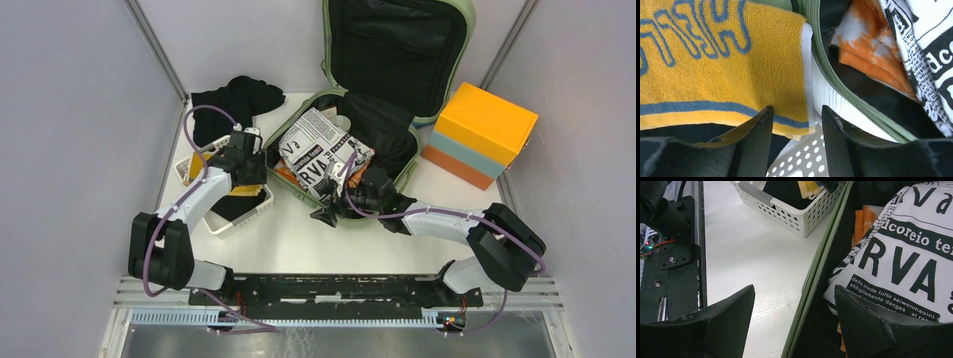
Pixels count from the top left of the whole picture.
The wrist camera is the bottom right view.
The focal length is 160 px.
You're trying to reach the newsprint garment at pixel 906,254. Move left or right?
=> right
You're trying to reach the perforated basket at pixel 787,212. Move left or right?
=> left
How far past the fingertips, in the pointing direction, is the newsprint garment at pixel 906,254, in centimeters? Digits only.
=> 5.9
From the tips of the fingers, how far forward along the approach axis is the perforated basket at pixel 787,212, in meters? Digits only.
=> 0.150
